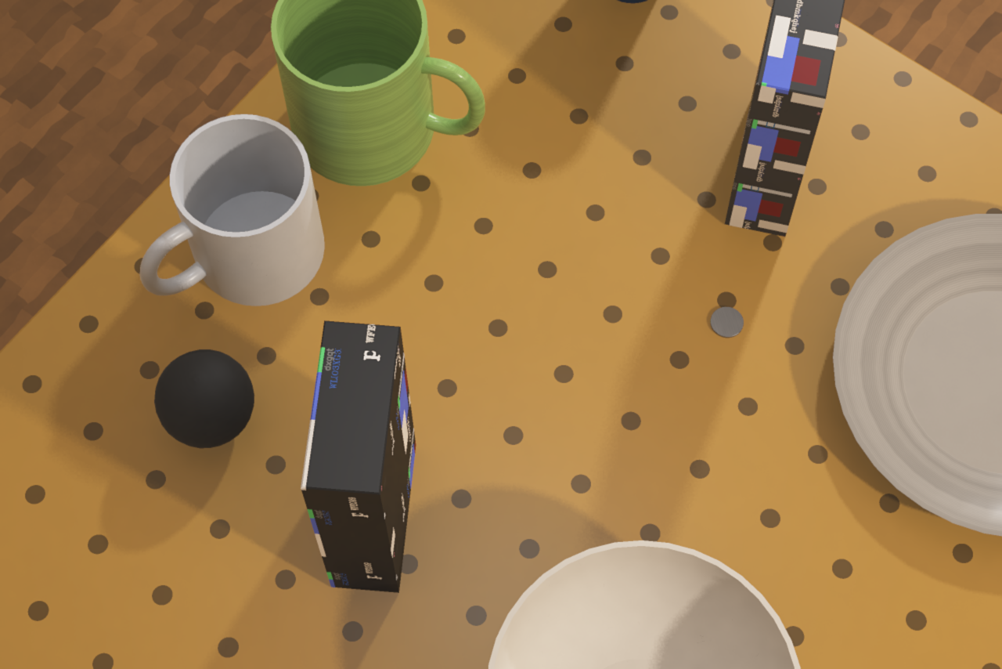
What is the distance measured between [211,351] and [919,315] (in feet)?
1.374

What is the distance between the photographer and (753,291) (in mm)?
1121

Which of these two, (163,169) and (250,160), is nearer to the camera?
(250,160)

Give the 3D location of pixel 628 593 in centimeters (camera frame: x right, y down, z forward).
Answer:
(7.0, 14.2, 101.9)

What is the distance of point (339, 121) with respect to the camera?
1.082m

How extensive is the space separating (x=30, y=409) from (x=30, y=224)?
0.904 metres

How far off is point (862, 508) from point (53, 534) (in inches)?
18.25

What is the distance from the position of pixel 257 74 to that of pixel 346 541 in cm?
114.9

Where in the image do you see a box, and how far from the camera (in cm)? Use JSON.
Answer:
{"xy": [360, 456], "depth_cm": 90.0}

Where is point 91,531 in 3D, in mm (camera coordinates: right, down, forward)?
(-234, 113, 1060)

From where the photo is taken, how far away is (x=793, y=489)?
1.069m

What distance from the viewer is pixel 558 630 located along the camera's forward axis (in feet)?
3.326

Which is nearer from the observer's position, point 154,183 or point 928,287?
point 928,287

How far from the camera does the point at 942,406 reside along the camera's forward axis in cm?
108.5

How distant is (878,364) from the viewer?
1.090 metres

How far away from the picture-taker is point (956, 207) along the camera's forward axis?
3.753 ft

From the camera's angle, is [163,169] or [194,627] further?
[163,169]

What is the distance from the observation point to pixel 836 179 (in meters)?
1.152
